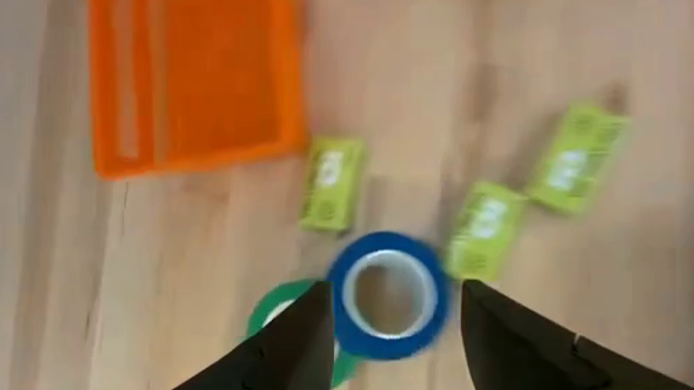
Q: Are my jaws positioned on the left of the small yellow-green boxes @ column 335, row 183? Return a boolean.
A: False
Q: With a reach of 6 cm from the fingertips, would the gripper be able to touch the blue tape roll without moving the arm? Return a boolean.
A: False
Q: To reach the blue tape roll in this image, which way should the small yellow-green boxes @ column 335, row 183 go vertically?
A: Down.
